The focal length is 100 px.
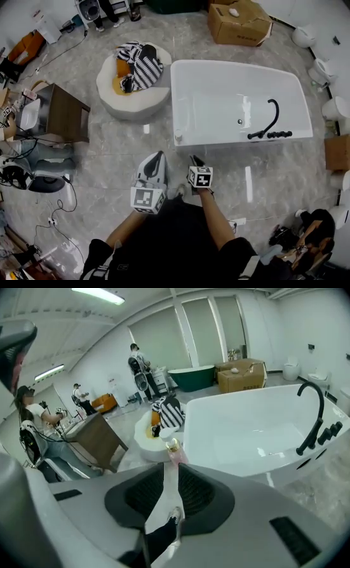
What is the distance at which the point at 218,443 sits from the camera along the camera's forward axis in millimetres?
856

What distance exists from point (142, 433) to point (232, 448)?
1.05 m

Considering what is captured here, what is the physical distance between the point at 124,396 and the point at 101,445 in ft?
8.82

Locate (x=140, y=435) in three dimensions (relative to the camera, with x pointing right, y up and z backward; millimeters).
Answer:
(-443, -112, -1203)

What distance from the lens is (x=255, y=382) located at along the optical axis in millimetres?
1280

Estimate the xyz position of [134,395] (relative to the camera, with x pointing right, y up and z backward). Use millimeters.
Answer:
(-1398, 1112, -3056)

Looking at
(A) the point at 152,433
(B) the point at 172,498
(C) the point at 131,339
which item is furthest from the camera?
(C) the point at 131,339

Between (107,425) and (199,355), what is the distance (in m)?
2.77

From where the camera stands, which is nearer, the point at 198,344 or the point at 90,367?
the point at 198,344

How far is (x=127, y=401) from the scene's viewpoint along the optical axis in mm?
3215

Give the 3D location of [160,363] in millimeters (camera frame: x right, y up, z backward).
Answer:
(-423, 1950, -2522)

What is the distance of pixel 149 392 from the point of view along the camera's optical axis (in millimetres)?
2519

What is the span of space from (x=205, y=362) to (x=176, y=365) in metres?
0.85

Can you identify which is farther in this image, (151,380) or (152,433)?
(151,380)

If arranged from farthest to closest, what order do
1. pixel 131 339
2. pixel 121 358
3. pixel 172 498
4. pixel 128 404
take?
pixel 128 404
pixel 121 358
pixel 131 339
pixel 172 498

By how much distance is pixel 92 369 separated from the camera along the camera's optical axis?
8.305 ft

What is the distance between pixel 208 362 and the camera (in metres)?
2.28

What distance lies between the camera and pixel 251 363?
3.789 ft

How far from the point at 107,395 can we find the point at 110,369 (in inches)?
41.44

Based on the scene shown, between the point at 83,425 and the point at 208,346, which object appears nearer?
the point at 83,425

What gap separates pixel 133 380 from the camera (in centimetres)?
278.6

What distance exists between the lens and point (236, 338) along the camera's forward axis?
170.1 cm

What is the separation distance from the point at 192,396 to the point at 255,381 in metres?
1.33
